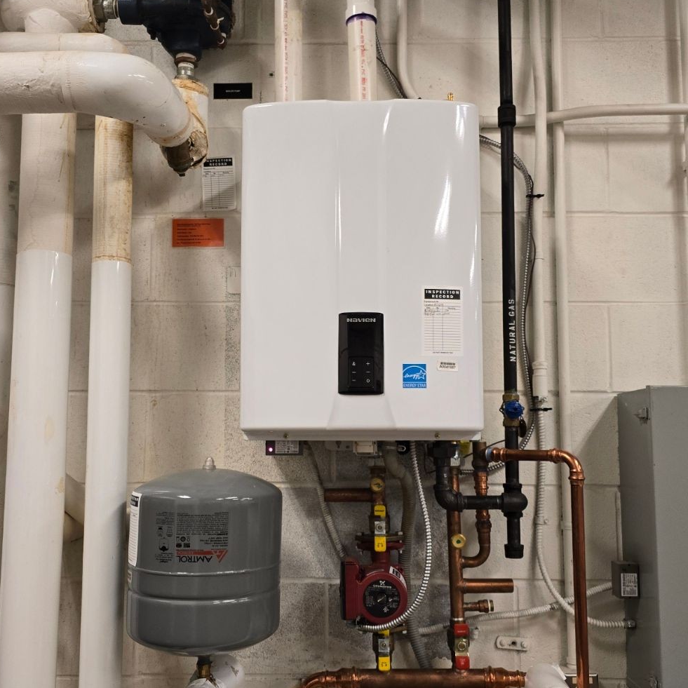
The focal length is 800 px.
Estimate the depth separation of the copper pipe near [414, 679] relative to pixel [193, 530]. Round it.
0.2 m

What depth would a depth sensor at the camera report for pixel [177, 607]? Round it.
1.4 m

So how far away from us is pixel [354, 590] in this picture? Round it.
1.6 m

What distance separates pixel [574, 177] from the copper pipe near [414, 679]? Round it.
1.1 m

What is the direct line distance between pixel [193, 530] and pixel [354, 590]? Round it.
0.4 m

